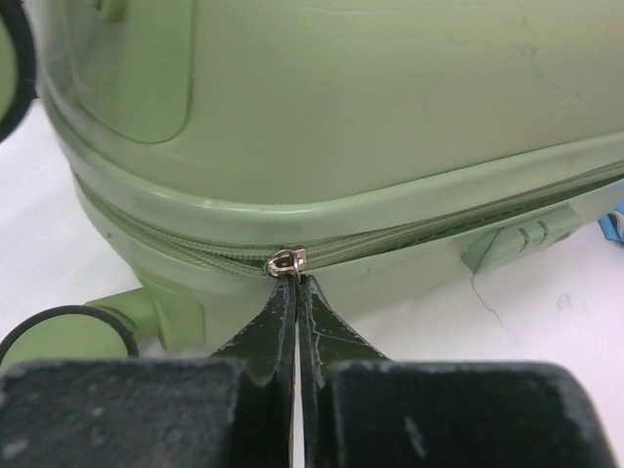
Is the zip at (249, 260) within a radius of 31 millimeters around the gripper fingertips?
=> yes
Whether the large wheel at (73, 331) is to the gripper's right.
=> no
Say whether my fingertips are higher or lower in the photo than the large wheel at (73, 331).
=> higher
